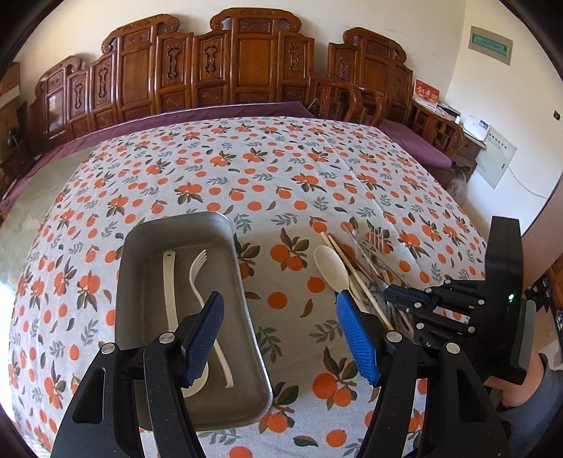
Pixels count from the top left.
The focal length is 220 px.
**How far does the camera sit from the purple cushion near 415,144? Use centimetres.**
91.0 cm

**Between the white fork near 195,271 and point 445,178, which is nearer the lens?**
the white fork near 195,271

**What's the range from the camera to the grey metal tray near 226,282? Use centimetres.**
23.2 cm

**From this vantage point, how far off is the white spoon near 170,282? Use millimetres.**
207 mm

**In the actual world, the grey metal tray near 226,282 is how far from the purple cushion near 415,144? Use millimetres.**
1169 mm

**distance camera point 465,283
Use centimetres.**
16.5 cm

